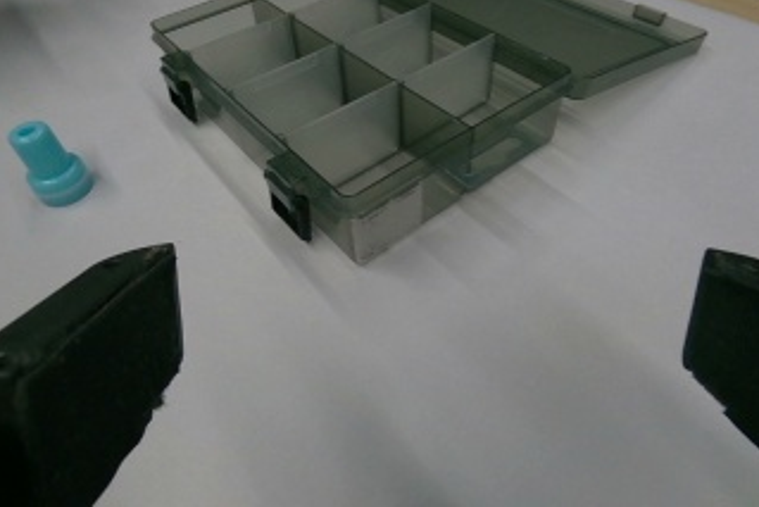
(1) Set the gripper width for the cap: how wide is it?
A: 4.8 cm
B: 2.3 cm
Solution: B
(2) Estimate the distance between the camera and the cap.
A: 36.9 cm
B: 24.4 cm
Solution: B
